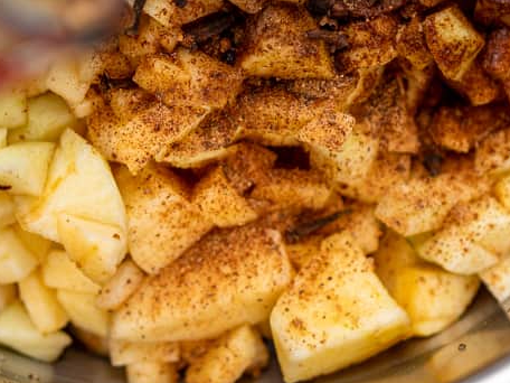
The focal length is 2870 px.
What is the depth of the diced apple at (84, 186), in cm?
60.3
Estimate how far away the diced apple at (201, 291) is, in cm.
60.2
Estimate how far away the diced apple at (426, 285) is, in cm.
60.7
